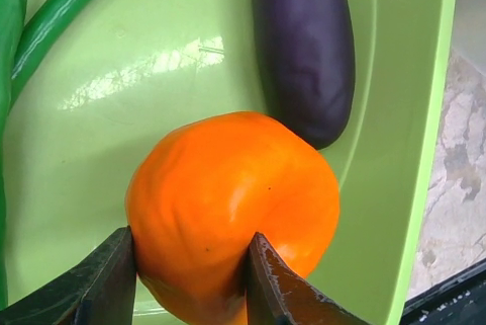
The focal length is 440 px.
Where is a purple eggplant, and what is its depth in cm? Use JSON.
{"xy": [303, 22], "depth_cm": 21.6}
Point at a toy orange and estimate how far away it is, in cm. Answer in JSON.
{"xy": [232, 216], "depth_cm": 13.3}
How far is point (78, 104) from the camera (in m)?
0.22
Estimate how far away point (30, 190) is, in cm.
21.7
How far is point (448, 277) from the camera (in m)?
0.33
